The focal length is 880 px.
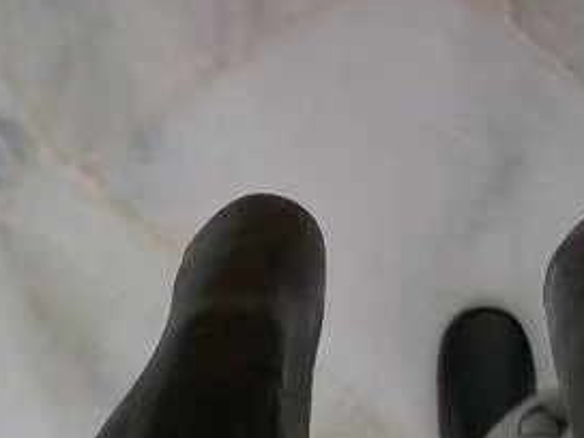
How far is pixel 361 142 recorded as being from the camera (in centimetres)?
65.7

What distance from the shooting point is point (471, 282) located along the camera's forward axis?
641 mm

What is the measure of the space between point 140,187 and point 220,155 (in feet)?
0.214

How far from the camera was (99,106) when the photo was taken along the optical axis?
0.687 meters

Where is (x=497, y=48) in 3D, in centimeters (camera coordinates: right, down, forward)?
(15.4, -12.8, 64.9)

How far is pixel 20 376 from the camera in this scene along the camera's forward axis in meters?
0.684

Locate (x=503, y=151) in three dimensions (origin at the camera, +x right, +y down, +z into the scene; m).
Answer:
(0.158, -0.050, 0.644)

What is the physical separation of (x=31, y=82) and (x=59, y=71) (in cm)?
2.3

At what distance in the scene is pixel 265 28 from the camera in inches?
26.46

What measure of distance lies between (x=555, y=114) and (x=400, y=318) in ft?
0.626

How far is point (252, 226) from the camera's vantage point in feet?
0.321

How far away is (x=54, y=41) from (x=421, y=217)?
0.314 metres

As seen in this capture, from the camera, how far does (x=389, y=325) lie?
64.6 cm

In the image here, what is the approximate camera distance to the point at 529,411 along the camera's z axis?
35.3 cm

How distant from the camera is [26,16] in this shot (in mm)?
700

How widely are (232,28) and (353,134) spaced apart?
0.403ft

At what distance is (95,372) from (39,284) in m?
0.080

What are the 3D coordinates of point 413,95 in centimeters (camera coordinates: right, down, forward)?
(9.1, -9.2, 65.4)
